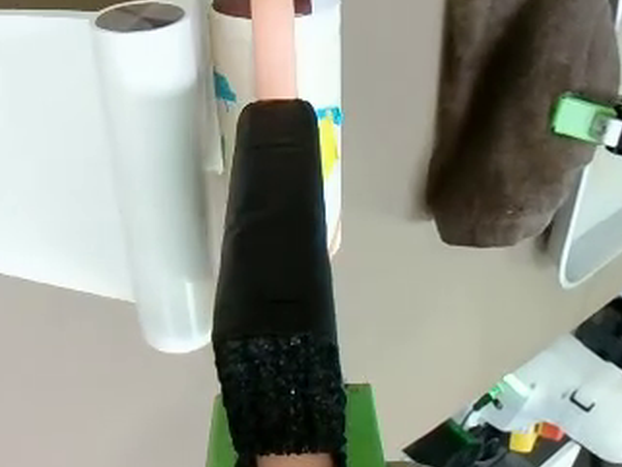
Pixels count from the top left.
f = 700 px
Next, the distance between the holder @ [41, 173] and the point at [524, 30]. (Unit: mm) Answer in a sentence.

From the holder @ [41, 173] to the point at [524, 30] it is 278 mm.

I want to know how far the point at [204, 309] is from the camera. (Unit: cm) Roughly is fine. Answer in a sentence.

The camera sees the point at [204, 309] at a depth of 21 cm.

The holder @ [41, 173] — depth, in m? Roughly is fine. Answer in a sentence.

In this image, the depth of the holder @ [41, 173] is roughly 0.21 m.

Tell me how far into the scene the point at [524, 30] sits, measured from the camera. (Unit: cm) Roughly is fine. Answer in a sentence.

From the viewpoint of this photo, the point at [524, 30] is 37 cm away.

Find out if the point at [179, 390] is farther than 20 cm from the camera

Yep.

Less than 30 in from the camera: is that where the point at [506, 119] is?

Yep.

